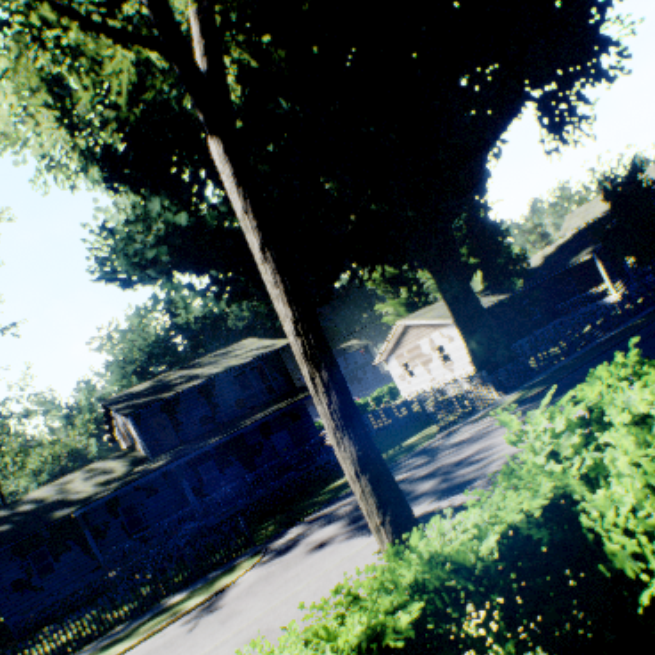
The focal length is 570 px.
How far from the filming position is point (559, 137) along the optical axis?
121 feet

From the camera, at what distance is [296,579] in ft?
47.7

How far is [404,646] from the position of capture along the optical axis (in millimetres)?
4753

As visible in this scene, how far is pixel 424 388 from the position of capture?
1889 inches

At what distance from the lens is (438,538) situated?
20.1 feet

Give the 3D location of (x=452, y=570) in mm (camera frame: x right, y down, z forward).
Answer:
(1194, 2360, 5311)

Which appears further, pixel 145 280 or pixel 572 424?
pixel 145 280

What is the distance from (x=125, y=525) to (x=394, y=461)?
15765 mm

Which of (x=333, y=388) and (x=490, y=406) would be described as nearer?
(x=333, y=388)

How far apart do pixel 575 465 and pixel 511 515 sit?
2.55 ft

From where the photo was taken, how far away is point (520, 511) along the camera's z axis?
591 cm

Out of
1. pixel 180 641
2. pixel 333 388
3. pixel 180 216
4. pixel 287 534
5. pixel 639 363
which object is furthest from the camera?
pixel 180 216

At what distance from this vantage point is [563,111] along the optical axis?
3614 centimetres

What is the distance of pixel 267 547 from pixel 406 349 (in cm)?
3003

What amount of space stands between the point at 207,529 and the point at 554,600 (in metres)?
24.2

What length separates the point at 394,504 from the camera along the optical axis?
30.2ft

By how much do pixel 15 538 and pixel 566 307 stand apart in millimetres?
41433

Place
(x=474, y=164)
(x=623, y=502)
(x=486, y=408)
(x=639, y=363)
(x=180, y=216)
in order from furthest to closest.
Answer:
(x=474, y=164) → (x=486, y=408) → (x=180, y=216) → (x=639, y=363) → (x=623, y=502)

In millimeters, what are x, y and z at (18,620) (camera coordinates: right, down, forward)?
(-15718, 14946, 26539)

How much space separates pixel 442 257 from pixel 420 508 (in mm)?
17711

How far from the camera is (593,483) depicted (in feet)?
19.1

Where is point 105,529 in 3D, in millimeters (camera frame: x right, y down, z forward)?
(-12190, 11187, 29472)

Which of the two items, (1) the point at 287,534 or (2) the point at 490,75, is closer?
(1) the point at 287,534
